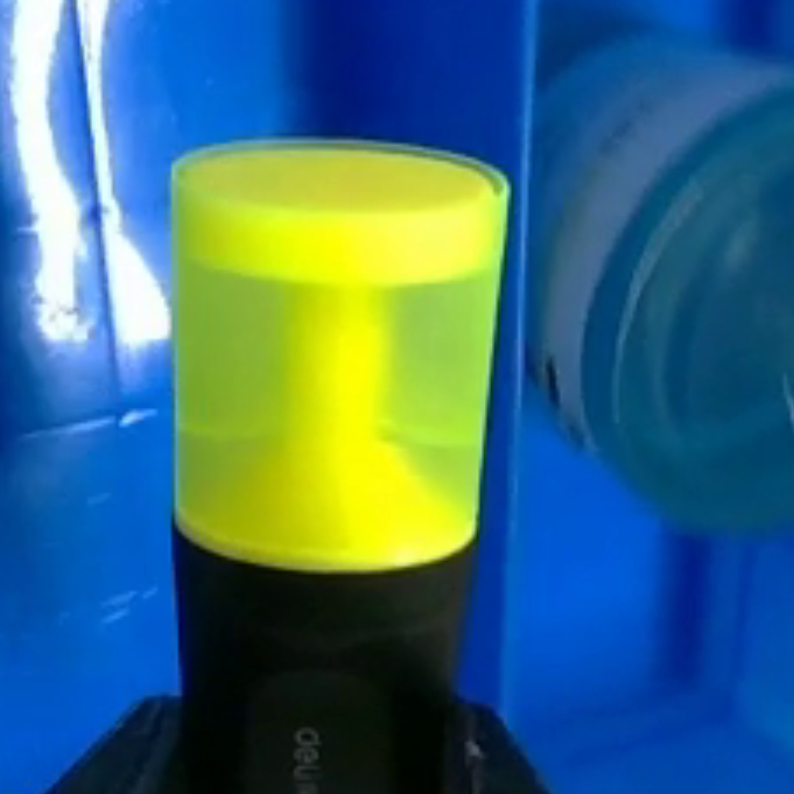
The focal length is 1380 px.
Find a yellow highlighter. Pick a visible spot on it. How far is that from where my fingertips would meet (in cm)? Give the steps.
Where the fingertips would meet: pixel (319, 731), depth: about 14.9 cm
Yellow highlighter: pixel (337, 267), depth: about 10.9 cm
Forward = object depth - fingertip depth = 10.9 - 14.9 = -4.0 cm
Right of the fingertips: about 0.3 cm
Down from the fingertips: about -4.1 cm
Distance = sqrt(forward^2 + right^2 + down^2) = sqrt((-4.0)^2 + 0.3^2 + (-4.1)^2) = 5.7 cm
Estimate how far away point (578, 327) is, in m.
0.18
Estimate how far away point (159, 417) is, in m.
0.23
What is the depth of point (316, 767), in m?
0.13
